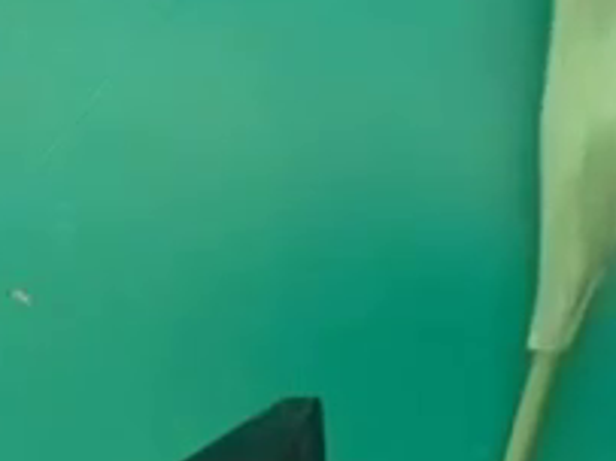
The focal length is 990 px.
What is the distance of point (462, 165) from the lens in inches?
7.84

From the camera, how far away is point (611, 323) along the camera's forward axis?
0.637 feet

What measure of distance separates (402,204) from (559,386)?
0.049 meters

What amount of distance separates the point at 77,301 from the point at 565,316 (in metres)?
0.100

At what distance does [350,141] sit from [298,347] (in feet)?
0.143

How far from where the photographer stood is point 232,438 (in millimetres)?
95

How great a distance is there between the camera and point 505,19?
0.651ft

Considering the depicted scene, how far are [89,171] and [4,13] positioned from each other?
0.036 m

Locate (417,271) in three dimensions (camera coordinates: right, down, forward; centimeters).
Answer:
(2.3, 0.8, 20.1)

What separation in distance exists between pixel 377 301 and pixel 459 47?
5.4 centimetres

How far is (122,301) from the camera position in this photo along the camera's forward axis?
8.26 inches

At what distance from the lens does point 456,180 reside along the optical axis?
0.199 m

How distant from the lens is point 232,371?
0.206 m

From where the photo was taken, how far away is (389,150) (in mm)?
202

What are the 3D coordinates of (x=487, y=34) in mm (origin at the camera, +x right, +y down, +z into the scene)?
(37, -40, 199)

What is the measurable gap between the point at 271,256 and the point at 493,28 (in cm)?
6.5

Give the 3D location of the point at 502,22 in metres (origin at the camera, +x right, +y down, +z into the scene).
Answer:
(0.040, -0.042, 0.198)

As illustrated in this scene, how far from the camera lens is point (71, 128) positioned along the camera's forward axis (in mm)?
212
